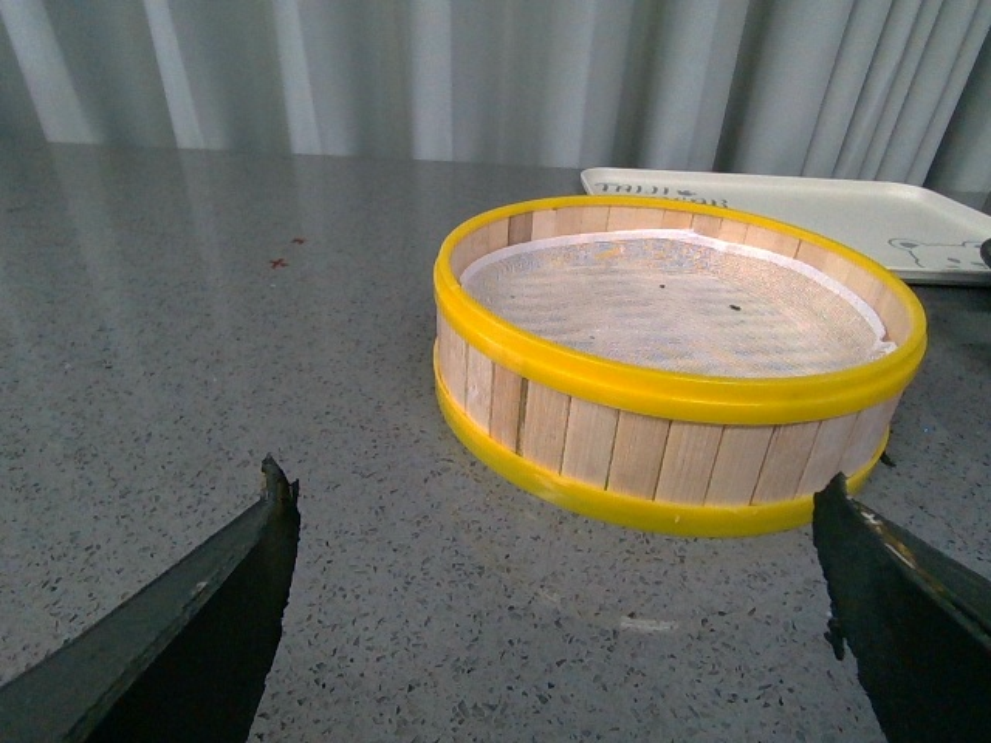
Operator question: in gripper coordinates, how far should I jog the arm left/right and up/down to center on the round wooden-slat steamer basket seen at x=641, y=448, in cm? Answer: right by 4.2 and down by 5.9
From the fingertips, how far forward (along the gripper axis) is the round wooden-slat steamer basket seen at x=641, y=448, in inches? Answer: 3.8
